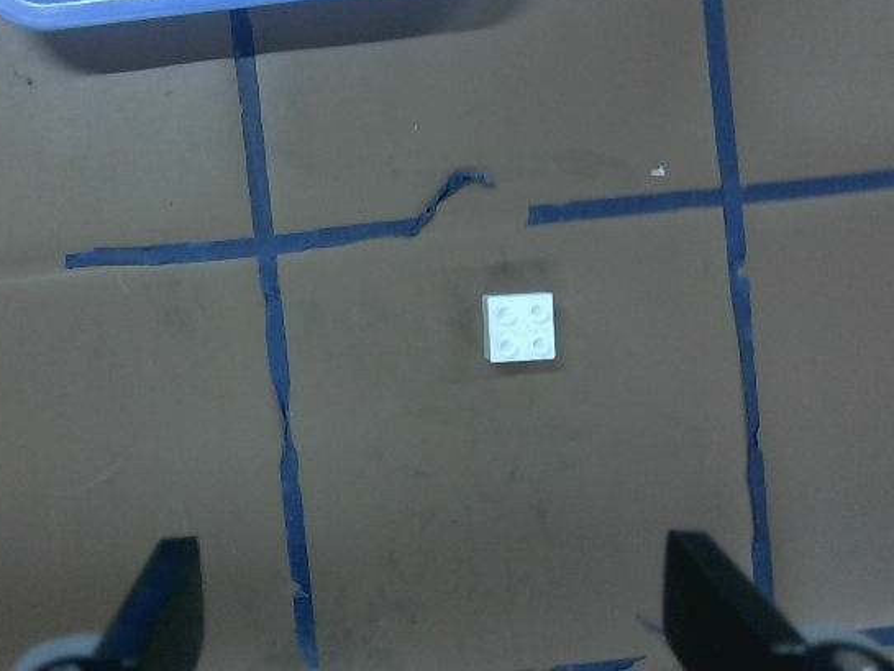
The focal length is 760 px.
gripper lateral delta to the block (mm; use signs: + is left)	-57
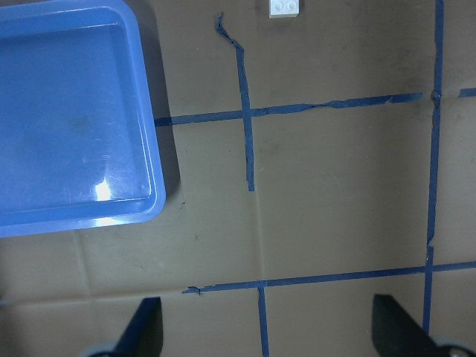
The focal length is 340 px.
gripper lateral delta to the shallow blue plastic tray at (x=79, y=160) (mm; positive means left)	220
